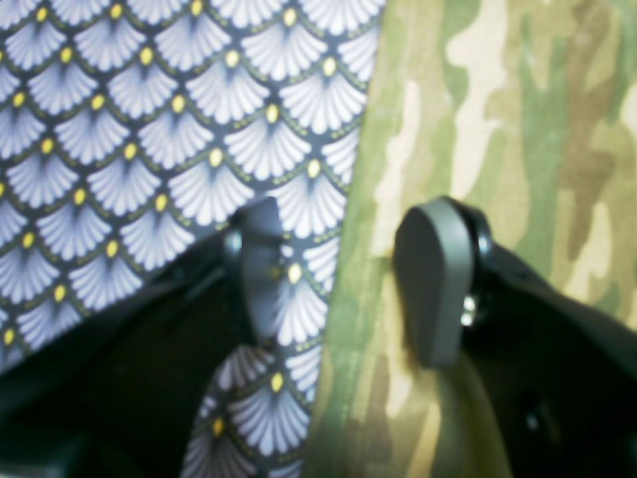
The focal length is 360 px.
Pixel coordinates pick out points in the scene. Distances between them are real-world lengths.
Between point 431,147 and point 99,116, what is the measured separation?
14.4 centimetres

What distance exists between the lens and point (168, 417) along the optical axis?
0.073 m

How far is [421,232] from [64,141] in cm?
16.5

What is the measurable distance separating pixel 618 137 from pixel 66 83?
0.230 m

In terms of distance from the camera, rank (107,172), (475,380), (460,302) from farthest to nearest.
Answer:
1. (107,172)
2. (475,380)
3. (460,302)

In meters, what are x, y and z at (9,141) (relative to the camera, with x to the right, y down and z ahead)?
(-0.142, -0.045, 0.177)

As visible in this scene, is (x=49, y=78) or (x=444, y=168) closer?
(x=444, y=168)

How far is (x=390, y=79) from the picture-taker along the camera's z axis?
0.457ft

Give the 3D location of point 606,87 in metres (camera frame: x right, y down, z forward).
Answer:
(0.104, -0.055, 0.121)

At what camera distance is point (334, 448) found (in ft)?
0.422

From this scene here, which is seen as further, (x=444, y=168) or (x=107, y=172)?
(x=107, y=172)

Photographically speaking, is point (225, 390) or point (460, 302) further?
point (225, 390)

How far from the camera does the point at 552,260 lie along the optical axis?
11.9 cm

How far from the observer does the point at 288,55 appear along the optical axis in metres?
0.150

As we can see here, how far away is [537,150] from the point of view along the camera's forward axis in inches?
4.90

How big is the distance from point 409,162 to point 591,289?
0.251ft

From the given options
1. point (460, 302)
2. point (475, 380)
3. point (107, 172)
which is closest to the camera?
point (460, 302)

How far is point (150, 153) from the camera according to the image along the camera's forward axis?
0.158 metres

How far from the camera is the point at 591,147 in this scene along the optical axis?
120 mm

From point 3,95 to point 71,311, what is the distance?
0.110 m

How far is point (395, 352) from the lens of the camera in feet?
0.420

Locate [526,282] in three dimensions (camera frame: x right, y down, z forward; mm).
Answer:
(45, 9, 74)

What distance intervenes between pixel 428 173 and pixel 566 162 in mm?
48
